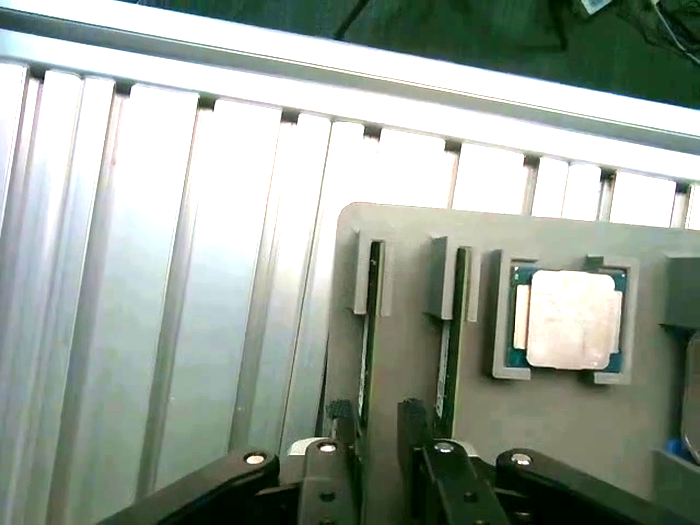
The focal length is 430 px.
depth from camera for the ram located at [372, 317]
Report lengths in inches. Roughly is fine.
Approx. 7in.
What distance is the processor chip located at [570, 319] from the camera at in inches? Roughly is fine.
Approx. 7in.
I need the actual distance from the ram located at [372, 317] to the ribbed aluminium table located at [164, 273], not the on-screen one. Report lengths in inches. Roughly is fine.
Approx. 4in.
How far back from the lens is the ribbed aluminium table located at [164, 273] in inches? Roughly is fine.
Approx. 8in.
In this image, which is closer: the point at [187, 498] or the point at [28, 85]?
The point at [187, 498].
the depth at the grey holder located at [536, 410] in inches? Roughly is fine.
Approx. 8in.
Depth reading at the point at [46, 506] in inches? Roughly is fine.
Approx. 8in.
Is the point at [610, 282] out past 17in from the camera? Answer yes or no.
No.
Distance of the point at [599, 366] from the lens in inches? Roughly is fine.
Approx. 7in.
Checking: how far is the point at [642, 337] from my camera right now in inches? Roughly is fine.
Approx. 8in.
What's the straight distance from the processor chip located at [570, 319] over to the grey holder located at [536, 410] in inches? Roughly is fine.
Approx. 2in.
